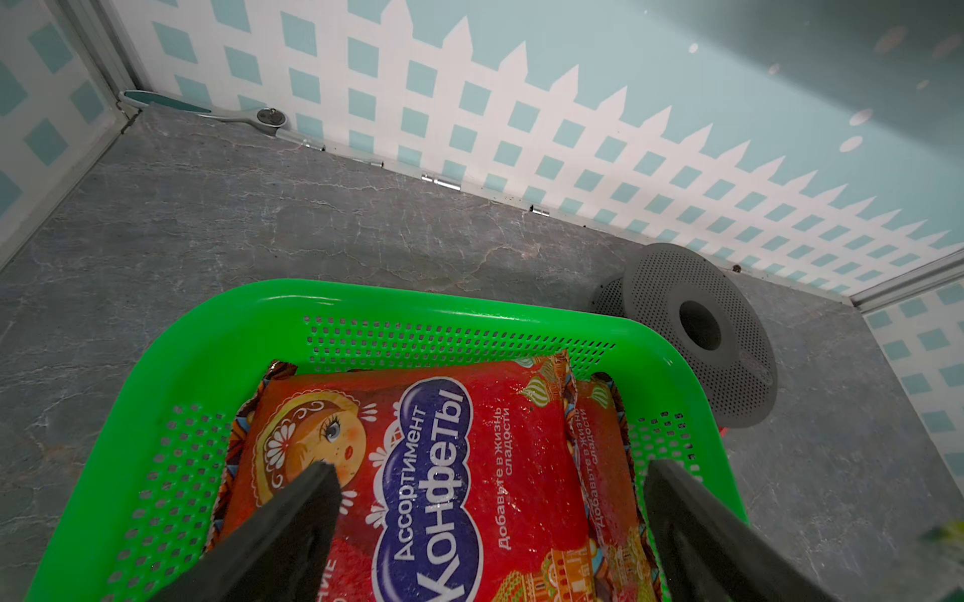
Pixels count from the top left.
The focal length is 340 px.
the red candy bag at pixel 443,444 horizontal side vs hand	Left
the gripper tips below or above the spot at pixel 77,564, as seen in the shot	Above
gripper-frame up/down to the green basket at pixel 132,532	7.3 cm down
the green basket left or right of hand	Left
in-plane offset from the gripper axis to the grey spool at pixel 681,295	21.5 cm right / 8.3 cm down
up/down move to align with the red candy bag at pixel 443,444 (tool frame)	9.3 cm down
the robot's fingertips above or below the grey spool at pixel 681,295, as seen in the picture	Below
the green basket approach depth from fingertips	2.9 cm
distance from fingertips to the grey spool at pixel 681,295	35.4 cm
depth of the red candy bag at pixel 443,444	21.9 cm
